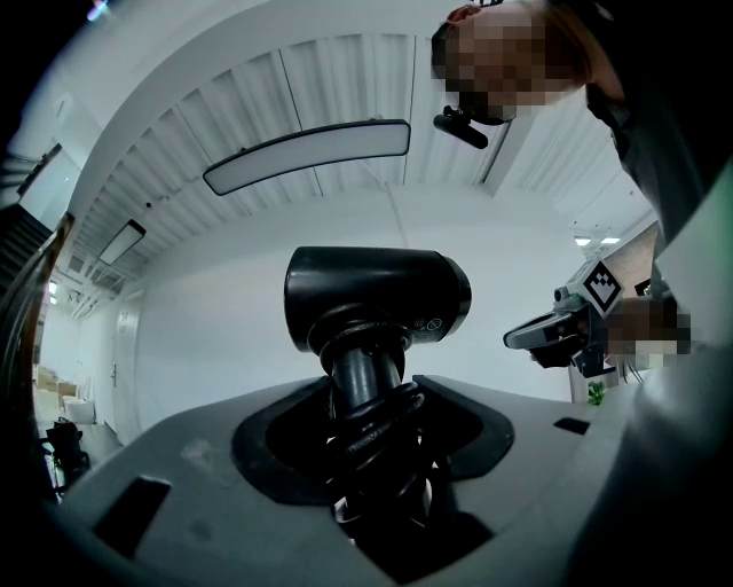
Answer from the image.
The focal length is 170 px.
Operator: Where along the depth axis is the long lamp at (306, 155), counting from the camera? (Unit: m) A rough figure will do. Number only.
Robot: 0.74
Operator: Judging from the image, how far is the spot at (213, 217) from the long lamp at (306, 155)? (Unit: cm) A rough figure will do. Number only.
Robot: 131
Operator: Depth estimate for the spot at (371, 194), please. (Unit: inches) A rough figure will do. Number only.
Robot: 53
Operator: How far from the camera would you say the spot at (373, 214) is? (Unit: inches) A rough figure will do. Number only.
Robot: 50
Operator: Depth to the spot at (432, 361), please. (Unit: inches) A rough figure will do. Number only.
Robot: 35
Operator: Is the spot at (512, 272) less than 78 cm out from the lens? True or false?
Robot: false
